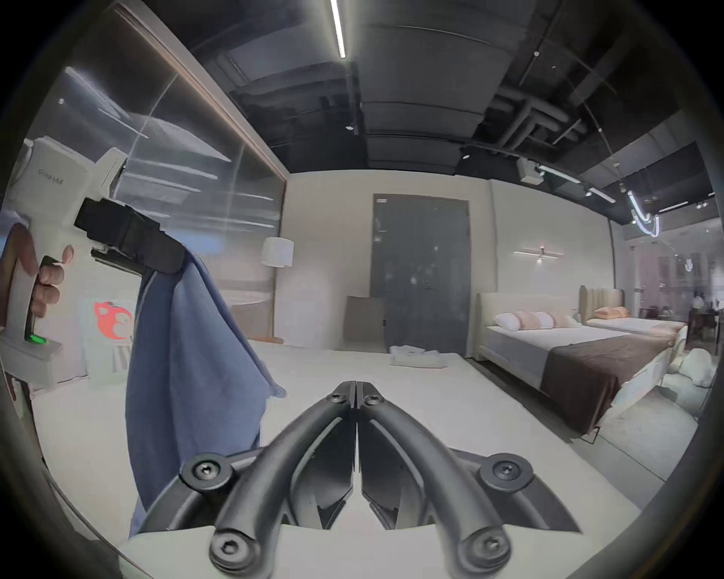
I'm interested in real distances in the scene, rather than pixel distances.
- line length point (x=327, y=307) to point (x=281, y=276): 0.81 meters
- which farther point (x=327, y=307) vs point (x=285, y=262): point (x=327, y=307)
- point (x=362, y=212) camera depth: 2.94 meters
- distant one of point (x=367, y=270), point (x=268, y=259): point (x=367, y=270)
